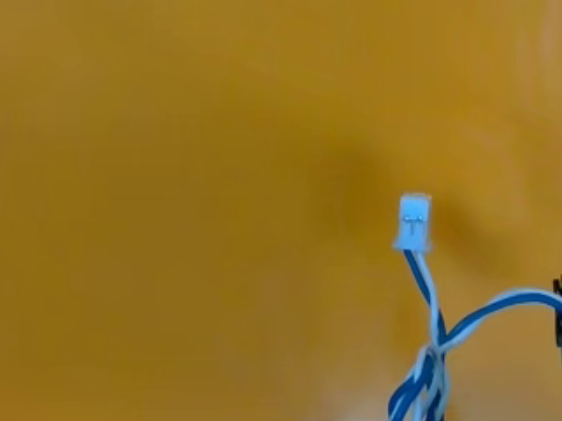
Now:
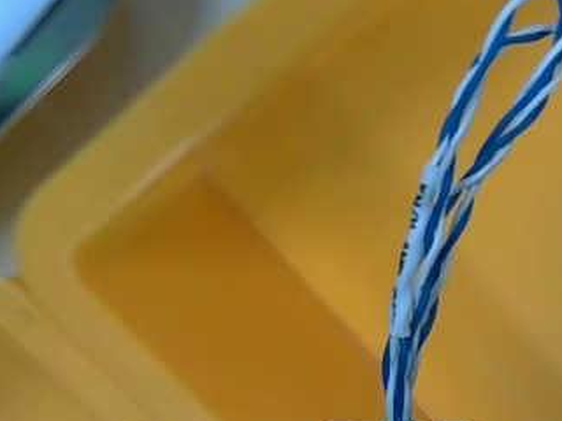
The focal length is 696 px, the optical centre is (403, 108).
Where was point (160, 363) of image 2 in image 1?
out of view
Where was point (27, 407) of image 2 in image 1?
out of view
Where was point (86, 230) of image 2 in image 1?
out of view
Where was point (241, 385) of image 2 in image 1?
out of view
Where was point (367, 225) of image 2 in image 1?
out of view
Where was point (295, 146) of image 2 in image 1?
out of view
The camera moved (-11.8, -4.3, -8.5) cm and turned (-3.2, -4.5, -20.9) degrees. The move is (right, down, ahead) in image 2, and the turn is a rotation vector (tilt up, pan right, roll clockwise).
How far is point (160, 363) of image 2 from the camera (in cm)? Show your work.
Match in image 1: out of view, so can't triangulate
Depth ~ 17.7 cm
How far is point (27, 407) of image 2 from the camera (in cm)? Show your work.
Match in image 1: out of view, so can't triangulate
Depth ~ 27.8 cm
